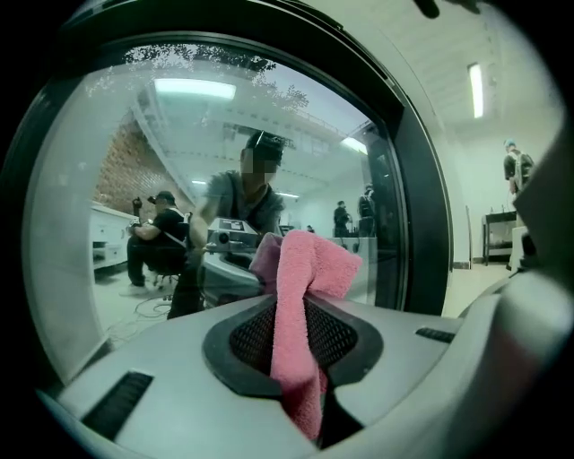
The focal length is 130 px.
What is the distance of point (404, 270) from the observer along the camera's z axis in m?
0.27

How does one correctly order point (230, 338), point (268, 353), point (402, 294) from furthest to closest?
point (402, 294)
point (268, 353)
point (230, 338)

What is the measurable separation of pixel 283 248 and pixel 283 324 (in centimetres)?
5.6

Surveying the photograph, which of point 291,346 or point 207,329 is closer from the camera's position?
point 207,329

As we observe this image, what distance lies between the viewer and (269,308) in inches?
3.18

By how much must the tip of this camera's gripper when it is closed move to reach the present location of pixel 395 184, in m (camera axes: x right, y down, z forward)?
(0.281, -0.171, 0.187)

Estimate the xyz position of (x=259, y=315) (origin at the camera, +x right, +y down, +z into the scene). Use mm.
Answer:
(-17, 52, 71)

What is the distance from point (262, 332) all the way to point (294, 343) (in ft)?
0.10

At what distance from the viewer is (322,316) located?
0.235ft

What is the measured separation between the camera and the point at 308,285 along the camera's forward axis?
0.326 feet

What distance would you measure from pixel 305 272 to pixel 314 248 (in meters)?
0.02

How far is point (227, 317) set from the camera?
0.06 meters

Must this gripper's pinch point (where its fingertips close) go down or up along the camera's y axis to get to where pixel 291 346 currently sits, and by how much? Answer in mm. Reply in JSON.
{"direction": "down", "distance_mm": 34}

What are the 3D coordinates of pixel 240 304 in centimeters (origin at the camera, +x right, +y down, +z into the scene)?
(-3.0, 4.9, 7.8)

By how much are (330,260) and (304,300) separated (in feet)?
0.12

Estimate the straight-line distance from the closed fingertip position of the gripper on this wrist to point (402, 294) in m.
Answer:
0.34

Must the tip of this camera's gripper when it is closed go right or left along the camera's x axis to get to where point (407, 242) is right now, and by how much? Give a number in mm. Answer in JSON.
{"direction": "right", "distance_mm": 286}

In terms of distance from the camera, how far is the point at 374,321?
0.05 m

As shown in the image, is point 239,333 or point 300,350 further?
point 300,350

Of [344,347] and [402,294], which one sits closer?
[344,347]

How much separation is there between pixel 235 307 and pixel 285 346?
0.05 metres

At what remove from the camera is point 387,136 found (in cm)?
30.7

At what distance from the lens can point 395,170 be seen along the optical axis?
295 millimetres

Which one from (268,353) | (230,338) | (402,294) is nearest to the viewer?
(230,338)

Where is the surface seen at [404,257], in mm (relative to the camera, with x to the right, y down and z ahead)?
(289, 74, 273)

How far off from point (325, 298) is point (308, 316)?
0.02 meters

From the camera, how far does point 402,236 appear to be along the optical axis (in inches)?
11.07
